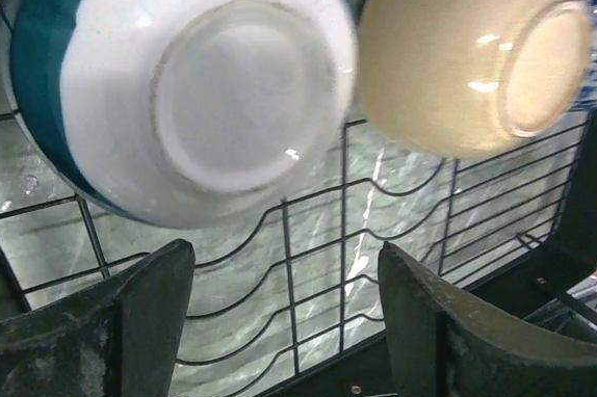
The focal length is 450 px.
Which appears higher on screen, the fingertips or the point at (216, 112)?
the point at (216, 112)

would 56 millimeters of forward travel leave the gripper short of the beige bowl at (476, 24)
yep

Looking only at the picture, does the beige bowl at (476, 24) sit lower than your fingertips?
nope

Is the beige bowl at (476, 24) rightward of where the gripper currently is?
yep

